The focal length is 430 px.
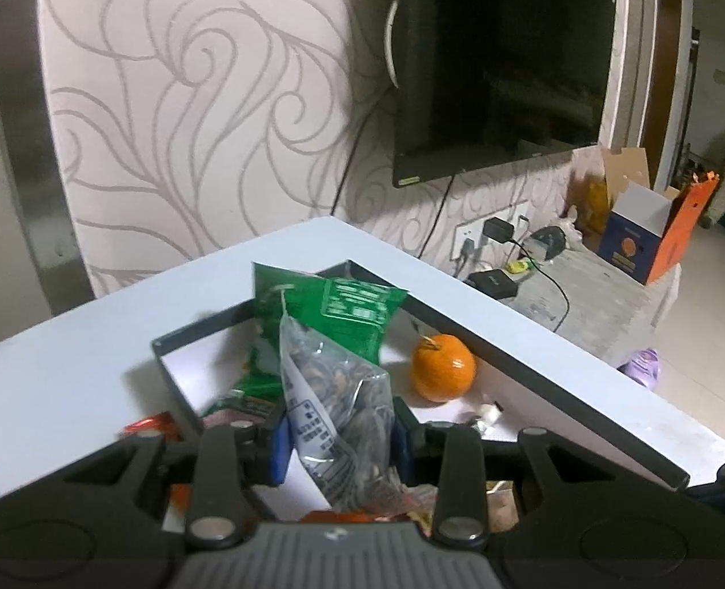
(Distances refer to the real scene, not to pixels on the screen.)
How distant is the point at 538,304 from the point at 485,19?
2.248ft

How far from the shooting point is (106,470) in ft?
0.236

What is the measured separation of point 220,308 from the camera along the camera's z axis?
1.145 feet

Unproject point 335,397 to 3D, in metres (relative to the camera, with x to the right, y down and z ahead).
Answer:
(-0.008, 0.032, 0.130)

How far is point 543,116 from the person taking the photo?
83.1 cm

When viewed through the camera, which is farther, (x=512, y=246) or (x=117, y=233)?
(x=512, y=246)

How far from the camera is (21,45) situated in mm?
237

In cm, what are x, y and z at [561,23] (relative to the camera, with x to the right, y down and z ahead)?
(45.1, -60.0, 72.7)

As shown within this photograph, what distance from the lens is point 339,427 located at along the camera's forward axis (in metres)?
0.127

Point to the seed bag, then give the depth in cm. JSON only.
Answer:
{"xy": [331, 408], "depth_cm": 12.8}

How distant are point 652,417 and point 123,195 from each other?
576 mm

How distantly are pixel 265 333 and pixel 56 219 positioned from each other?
28.1cm

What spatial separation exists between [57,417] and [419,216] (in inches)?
28.27

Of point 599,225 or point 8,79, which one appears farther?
point 599,225

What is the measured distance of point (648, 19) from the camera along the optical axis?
115.3 cm

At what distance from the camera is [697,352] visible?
1582 mm

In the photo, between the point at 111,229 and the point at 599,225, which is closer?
the point at 111,229

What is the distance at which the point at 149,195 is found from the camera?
0.463 m

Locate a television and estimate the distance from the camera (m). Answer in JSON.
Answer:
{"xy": [497, 61], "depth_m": 0.644}
